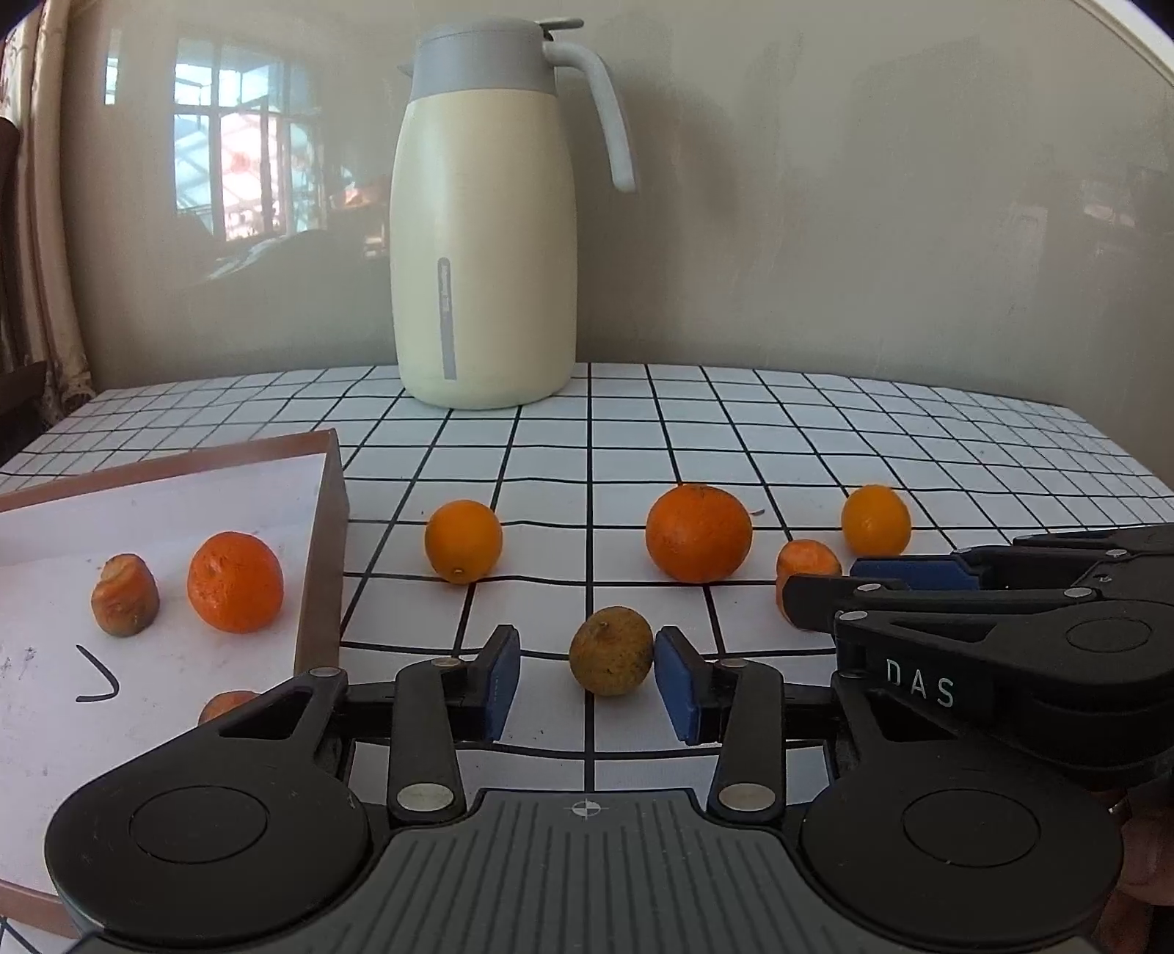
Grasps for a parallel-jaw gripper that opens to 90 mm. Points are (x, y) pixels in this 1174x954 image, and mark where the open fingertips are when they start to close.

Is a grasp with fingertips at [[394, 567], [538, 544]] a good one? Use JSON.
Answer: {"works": true}

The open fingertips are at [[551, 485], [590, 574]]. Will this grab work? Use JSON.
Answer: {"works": false, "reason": "misses"}

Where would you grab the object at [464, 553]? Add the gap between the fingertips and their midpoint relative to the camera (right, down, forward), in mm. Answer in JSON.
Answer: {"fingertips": [[412, 607], [514, 522]], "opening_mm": 66, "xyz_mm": [-48, 22, 220]}

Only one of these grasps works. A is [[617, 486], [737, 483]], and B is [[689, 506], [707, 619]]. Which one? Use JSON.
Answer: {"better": "B", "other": "misses"}

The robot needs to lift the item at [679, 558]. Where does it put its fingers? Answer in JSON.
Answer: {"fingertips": [[619, 543], [761, 542]]}

